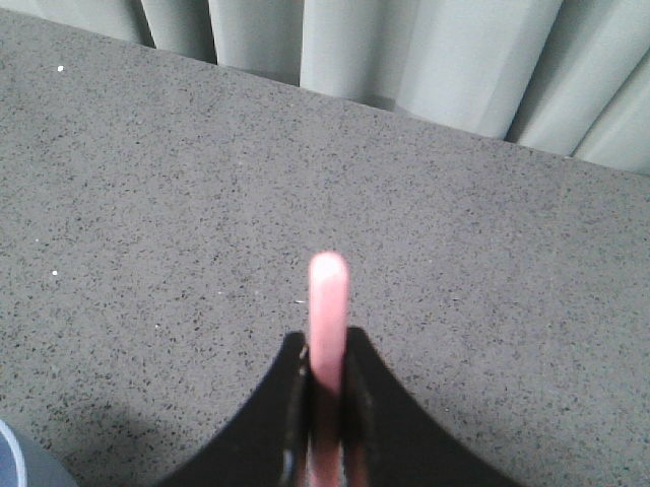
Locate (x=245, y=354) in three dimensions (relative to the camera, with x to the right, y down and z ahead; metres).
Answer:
(-0.046, 0.074, 0.303)

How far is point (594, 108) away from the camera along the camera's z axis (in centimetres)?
37.5

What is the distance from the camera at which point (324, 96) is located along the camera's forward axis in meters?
0.441

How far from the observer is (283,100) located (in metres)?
0.435

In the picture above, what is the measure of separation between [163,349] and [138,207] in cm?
11.3

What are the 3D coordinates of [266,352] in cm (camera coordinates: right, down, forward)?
(-3.4, 7.3, 30.4)

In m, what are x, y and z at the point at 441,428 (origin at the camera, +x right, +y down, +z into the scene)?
(0.018, 0.029, 0.074)

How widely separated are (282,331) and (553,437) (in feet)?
0.544

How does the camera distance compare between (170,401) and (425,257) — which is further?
(425,257)

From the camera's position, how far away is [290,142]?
407 mm

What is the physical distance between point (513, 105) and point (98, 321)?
342mm

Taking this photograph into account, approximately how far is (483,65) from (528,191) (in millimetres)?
101

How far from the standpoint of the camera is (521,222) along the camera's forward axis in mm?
369

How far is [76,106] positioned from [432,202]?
0.993 feet

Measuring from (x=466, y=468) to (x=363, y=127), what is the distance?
37.7 cm

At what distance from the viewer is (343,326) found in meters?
0.097

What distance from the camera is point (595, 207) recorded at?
1.247 feet

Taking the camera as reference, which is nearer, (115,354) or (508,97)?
(115,354)

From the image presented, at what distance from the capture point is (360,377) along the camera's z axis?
8.9cm

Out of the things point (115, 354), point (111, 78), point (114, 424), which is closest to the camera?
point (114, 424)

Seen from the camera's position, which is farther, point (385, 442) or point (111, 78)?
point (111, 78)

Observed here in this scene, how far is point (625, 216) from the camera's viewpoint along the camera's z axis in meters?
0.377

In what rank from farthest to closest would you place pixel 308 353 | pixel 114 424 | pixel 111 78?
pixel 111 78 > pixel 114 424 > pixel 308 353
